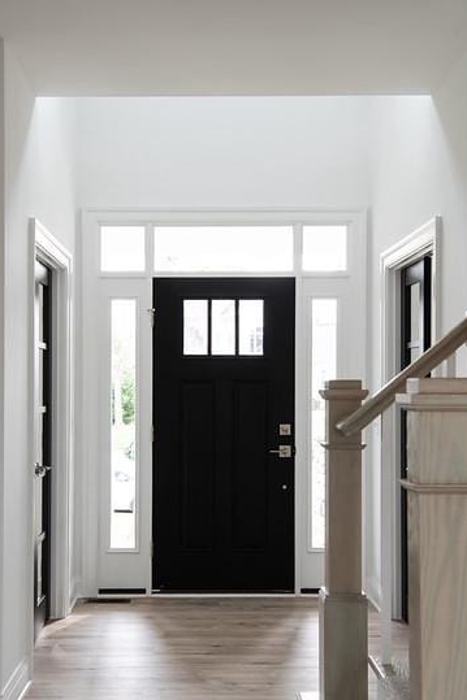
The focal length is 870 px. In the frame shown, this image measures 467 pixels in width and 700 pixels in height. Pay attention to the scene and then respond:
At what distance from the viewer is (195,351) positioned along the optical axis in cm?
555

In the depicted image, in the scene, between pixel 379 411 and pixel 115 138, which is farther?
pixel 115 138

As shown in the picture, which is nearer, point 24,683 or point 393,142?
point 24,683

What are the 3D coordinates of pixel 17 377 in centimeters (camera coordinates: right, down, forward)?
(-91, 12, 364)

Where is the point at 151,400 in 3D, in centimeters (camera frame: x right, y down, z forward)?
(-52, 32, 552)

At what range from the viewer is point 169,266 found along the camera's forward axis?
5.57 metres

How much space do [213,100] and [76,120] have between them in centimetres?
88

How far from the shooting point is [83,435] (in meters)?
5.48

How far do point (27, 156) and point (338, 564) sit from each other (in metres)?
2.25

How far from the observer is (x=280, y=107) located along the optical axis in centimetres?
557

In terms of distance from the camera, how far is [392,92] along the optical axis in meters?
3.98

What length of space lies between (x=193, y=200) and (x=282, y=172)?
0.60 metres

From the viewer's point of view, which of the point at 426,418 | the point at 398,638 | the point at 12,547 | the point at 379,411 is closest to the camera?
the point at 426,418

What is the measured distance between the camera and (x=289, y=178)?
5.56 meters

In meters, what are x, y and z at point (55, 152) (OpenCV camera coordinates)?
(-0.95, -1.05, 4.63)

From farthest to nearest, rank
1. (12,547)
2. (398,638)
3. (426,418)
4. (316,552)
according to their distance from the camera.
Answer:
(316,552), (398,638), (12,547), (426,418)

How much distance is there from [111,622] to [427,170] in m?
2.98

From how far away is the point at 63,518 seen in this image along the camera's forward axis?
491 centimetres

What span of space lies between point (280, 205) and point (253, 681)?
9.69 feet

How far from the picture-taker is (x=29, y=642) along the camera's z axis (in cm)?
382

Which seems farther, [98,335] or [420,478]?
[98,335]

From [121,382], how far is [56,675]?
209 cm

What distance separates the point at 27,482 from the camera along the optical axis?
384 cm
